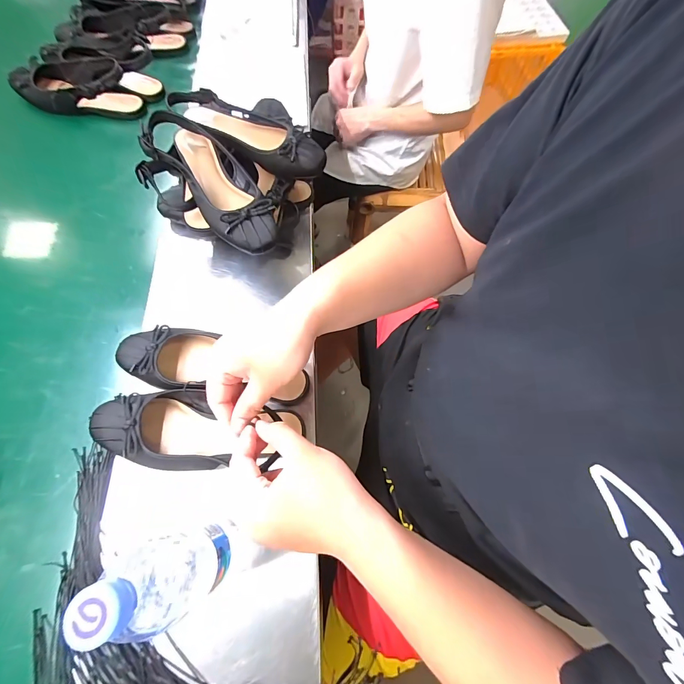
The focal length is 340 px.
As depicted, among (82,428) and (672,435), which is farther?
(82,428)

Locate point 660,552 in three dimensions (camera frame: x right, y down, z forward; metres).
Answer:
(0.148, 0.098, 0.156)

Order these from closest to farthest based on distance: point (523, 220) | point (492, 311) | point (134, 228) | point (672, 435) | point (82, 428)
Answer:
point (672, 435)
point (523, 220)
point (492, 311)
point (82, 428)
point (134, 228)

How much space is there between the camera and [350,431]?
121.4 cm

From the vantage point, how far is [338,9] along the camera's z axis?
1.462 metres

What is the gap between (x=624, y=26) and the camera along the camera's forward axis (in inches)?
7.84

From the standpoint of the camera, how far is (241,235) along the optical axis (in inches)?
17.16

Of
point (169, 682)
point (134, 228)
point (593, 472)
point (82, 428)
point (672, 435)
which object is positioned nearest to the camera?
point (672, 435)

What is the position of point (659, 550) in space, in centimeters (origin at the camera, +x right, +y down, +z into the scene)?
(14.7, 9.7, 15.7)

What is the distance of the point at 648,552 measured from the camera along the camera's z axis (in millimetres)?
161

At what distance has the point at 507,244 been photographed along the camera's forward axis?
10.80 inches

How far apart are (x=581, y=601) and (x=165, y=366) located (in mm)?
464

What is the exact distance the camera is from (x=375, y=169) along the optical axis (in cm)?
88.2

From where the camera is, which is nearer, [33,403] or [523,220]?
[523,220]

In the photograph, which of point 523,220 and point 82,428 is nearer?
point 523,220

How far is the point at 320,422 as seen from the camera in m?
1.204

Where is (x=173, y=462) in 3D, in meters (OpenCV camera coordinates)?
(-0.194, 0.139, 0.390)

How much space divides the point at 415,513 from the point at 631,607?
27.4 centimetres

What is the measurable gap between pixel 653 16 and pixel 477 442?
28.6 cm

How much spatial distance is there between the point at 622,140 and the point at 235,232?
38.6cm

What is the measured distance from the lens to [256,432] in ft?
1.042

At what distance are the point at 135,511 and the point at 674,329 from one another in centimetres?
49.3

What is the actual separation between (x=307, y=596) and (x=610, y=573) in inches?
12.66
